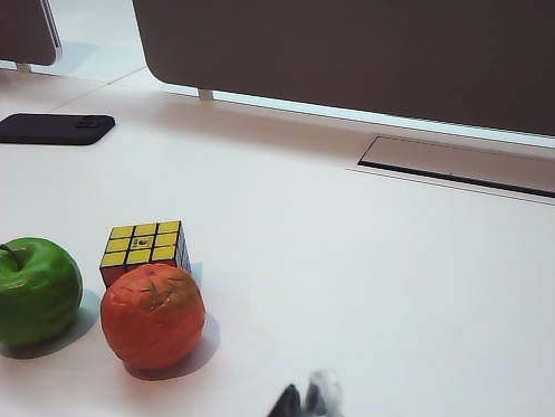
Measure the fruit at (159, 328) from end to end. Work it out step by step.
Real span: about 7.4 cm
Edge pixels: (130, 270), (176, 361)
Span in pixels = sqrt((176 - 130)^2 + (361 - 270)^2) = 102 px
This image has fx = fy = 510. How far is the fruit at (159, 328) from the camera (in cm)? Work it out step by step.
Depth = focal length * real span / span in pixels = 510 * 7.4 / 102 = 37.0 cm
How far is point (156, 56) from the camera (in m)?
0.835
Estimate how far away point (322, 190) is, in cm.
61.0
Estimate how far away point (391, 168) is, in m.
0.656
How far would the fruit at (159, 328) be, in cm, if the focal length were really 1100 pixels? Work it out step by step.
Depth = focal length * real span / span in pixels = 1100 * 7.4 / 102 = 79.8 cm
